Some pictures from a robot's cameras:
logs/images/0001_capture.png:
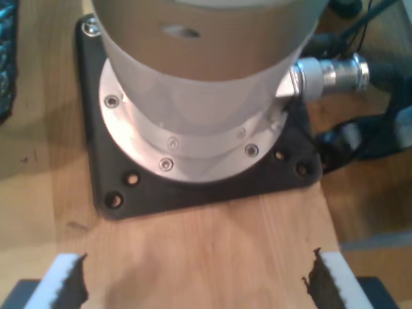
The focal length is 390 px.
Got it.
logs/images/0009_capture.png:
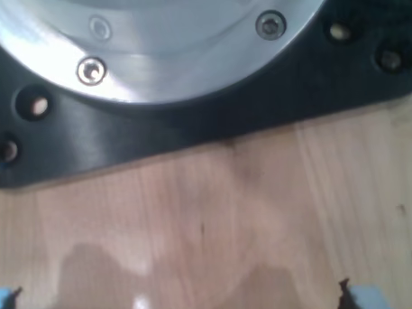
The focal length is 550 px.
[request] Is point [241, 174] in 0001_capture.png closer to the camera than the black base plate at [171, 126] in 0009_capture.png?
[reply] no
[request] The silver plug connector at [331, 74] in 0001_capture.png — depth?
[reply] 22.9 cm
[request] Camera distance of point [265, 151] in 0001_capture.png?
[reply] 23.9 cm
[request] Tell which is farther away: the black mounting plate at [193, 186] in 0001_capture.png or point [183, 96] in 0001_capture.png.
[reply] the black mounting plate at [193, 186] in 0001_capture.png
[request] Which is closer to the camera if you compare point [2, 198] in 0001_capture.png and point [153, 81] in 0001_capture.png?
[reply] point [153, 81] in 0001_capture.png
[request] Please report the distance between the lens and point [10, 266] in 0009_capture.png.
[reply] 17.1 cm
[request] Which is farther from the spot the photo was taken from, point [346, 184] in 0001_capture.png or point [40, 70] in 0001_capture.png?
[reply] point [346, 184] in 0001_capture.png
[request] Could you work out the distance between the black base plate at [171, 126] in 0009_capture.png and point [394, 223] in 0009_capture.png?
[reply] 7.2 cm
